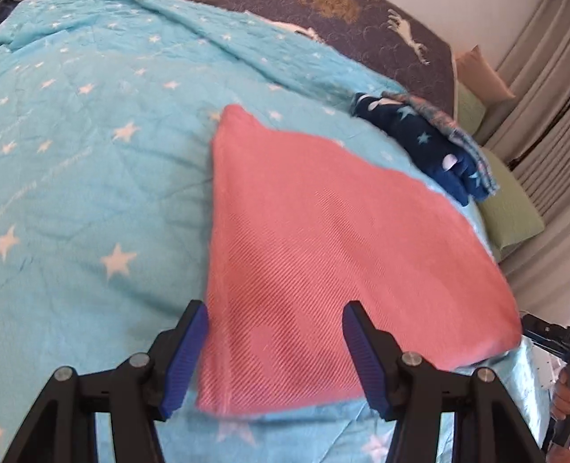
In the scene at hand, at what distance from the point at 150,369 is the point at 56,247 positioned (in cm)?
11.7

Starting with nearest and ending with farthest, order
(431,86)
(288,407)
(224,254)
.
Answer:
(288,407) < (224,254) < (431,86)

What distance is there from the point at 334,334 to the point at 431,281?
13.3 cm

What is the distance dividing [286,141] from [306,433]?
24.5 cm

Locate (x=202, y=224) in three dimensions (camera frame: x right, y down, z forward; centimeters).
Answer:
(-5.4, -0.5, 17.3)

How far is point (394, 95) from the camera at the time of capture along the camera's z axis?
54.4cm

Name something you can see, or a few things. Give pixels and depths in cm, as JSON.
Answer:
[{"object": "pink ribbed garment", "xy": [331, 246], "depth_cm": 18.7}, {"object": "turquoise star-print quilt", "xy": [64, 180], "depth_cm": 15.5}]

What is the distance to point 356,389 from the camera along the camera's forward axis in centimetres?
12.2

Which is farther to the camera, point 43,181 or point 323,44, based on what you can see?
point 323,44

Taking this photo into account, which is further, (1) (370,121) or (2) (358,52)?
(2) (358,52)

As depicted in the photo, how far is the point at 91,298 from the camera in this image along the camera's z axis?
0.380 ft

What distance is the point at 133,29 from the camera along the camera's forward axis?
0.439m

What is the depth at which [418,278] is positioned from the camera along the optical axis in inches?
8.31

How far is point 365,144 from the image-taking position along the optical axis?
39.2 cm

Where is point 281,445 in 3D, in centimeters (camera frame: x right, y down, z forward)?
(-0.1, 10.8, 10.8)

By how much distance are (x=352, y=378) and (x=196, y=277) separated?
0.102 meters

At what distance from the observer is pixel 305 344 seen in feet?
0.415

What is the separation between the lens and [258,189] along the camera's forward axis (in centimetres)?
19.4
